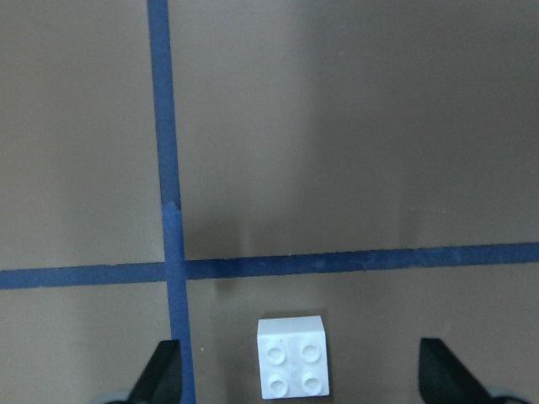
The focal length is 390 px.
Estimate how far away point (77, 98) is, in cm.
19.4
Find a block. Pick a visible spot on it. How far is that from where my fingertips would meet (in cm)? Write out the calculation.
Where the fingertips would meet: at (301, 343), depth ≈ 16.0 cm
Block: at (292, 351), depth ≈ 18.4 cm
Ahead = object depth − fingertip depth = 18.4 − 16.0 = 2.4 cm
Right of the fingertips ≈ -0.3 cm
Down from the fingertips ≈ 1.3 cm
Straight-line distance = √(ahead² + right² + down²) = √(2.4² + (-0.3)² + 1.3²) = 2.7 cm
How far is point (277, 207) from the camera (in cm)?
19.6
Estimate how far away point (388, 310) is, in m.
0.199
